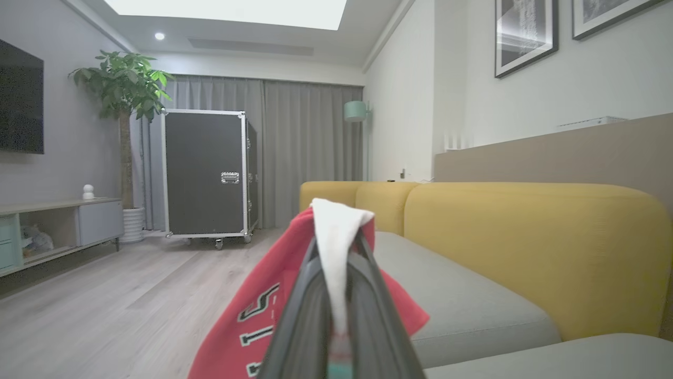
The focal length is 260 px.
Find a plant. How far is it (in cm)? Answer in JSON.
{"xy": [124, 85], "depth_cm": 235.8}
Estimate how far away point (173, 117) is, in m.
2.212
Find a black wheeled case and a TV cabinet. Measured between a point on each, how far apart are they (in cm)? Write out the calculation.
Black wheeled case: at (208, 174), depth ≈ 231.0 cm
TV cabinet: at (58, 221), depth ≈ 178.1 cm
Gap in the image plane ≈ 95.8 cm
Depth gap = 231.0 − 178.1 = 52.9 cm
Total distance = √(gap in the image plane² + depth gap²) = √(95.8² + 52.9²) = 109.4 cm
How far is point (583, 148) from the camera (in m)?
0.909
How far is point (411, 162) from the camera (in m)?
2.213
